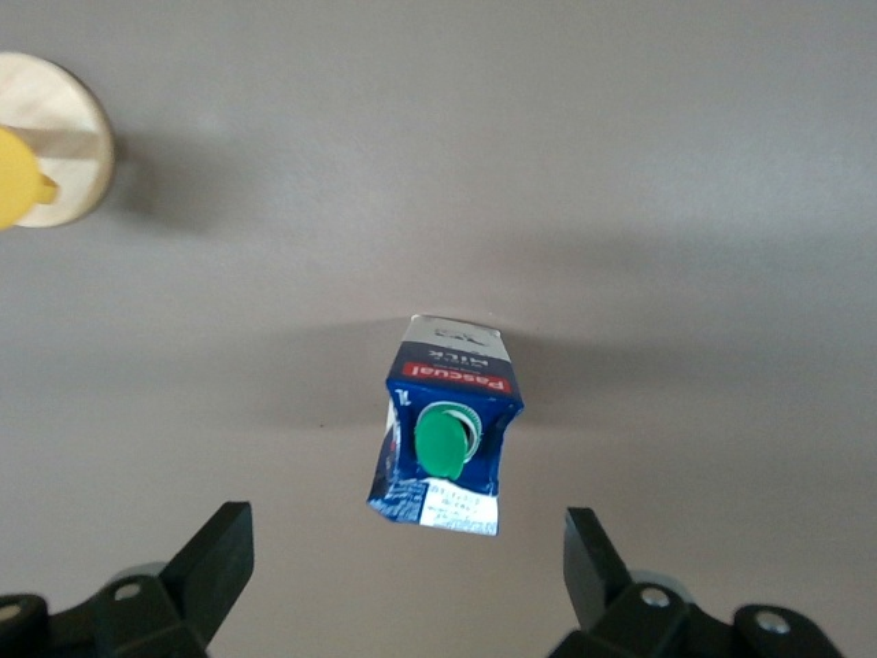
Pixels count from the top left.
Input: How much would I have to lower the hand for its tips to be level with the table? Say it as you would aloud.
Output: twenty-nine centimetres
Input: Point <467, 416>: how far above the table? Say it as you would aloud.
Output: nineteen centimetres
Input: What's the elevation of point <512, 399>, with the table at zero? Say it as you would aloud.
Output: eighteen centimetres
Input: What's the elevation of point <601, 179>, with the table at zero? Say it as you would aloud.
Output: zero centimetres
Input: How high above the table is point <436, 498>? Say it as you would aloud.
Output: nineteen centimetres
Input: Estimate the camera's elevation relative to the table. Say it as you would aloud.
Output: forty-four centimetres
